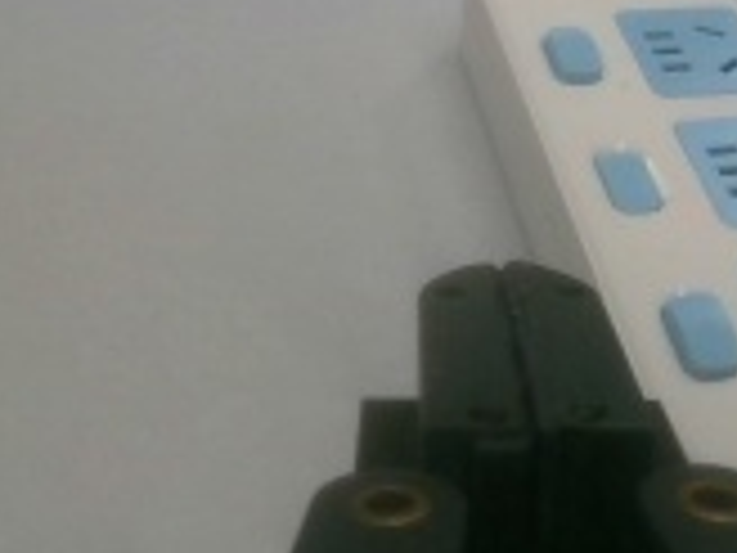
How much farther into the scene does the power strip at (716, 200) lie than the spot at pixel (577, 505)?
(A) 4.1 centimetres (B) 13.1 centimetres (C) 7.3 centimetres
B
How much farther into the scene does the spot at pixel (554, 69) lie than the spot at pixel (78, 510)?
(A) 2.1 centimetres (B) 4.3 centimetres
B
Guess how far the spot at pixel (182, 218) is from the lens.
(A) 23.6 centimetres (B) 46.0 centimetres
A
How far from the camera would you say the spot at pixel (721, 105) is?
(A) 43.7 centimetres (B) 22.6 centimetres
B
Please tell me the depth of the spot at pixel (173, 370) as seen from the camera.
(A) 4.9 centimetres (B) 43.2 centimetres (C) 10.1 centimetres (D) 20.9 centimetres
D
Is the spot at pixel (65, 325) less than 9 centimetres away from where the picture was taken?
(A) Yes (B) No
B
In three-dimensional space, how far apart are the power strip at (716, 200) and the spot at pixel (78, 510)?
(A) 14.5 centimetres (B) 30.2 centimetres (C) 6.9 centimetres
A
